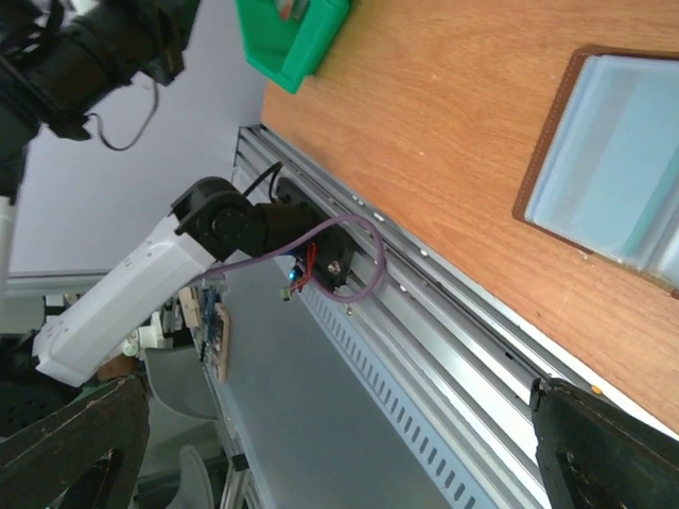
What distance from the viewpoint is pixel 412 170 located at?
0.360 metres

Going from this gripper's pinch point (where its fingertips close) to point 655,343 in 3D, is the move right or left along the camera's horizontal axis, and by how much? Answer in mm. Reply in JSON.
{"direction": "right", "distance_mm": 160}

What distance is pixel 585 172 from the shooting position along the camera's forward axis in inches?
8.84

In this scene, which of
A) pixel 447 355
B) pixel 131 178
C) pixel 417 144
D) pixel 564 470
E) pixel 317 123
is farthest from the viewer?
pixel 131 178

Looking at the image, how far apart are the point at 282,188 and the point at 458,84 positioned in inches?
11.96

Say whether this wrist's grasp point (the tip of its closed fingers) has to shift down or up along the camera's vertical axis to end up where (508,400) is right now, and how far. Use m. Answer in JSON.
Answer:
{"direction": "down", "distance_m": 0.068}

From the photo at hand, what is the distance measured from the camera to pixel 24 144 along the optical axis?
0.321m

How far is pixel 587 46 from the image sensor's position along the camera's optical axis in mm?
232

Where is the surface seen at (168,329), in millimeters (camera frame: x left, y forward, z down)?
(540, 1334, 250)

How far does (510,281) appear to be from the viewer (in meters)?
0.279

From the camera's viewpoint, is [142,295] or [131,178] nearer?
[142,295]

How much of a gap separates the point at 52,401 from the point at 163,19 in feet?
1.213

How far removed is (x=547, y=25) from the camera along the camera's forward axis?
251 millimetres

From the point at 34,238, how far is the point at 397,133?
24.49 inches

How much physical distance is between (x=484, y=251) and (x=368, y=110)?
0.638 feet

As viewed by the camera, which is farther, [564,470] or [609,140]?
[609,140]

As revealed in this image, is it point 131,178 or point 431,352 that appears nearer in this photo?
point 431,352

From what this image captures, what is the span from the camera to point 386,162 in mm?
390

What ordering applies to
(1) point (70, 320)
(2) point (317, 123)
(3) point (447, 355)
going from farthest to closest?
(2) point (317, 123) → (1) point (70, 320) → (3) point (447, 355)

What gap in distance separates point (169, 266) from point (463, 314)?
288mm

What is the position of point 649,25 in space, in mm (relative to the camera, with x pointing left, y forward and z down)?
(-157, 207, -113)

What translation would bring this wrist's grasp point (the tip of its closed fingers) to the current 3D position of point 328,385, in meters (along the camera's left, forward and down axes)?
(0.010, 0.388, 0.122)

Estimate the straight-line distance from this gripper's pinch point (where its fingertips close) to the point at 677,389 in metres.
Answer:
0.199

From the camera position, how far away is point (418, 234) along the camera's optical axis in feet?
1.169

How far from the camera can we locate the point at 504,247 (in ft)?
0.927

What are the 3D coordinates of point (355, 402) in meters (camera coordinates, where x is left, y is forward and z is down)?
(-0.020, 0.436, 0.158)

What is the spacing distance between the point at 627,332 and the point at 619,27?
16.2 cm
